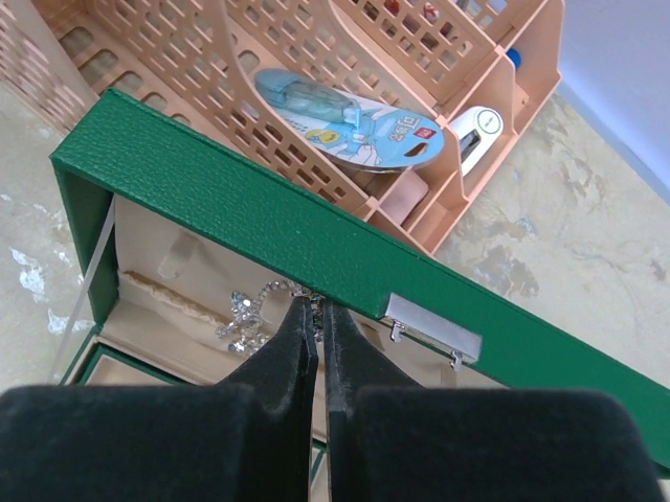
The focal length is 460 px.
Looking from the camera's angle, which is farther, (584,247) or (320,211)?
(584,247)

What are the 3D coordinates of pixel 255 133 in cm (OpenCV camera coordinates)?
(-5.5, -8.2, 31.5)

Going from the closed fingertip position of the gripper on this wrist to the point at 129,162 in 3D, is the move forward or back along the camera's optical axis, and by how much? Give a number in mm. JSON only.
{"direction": "back", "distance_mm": 31}

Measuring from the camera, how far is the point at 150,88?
339 millimetres

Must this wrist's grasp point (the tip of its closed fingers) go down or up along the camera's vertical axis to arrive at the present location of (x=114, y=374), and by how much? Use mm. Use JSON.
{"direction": "down", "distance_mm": 54}

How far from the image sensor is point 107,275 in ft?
0.674

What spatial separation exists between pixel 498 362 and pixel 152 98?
31.6cm

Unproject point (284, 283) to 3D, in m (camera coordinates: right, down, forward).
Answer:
(-0.019, 0.012, 0.168)

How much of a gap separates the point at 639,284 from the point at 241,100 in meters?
0.416

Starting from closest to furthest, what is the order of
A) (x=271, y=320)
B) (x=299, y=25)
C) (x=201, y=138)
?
(x=201, y=138) < (x=271, y=320) < (x=299, y=25)

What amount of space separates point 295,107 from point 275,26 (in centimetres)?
7.2

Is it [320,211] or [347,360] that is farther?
[320,211]

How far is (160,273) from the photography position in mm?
192

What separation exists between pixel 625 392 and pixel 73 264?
0.321 meters

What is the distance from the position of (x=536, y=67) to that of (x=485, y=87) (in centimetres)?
9.5

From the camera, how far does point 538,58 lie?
409 millimetres

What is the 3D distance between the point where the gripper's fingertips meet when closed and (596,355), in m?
0.097

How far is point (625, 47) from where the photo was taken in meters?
0.419

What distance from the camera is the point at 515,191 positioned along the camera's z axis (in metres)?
0.427

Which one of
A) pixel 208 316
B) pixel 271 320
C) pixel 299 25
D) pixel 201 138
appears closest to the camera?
pixel 201 138

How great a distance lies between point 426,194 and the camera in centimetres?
34.6

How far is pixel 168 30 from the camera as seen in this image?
280mm

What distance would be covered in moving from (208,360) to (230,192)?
172mm

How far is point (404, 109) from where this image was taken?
1.035 feet

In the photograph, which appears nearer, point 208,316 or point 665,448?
point 665,448

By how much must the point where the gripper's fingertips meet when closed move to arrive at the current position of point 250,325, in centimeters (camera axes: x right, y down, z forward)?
(-3.5, 1.8, 6.4)

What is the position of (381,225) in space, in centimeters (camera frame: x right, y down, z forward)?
(2.9, -1.6, 29.0)
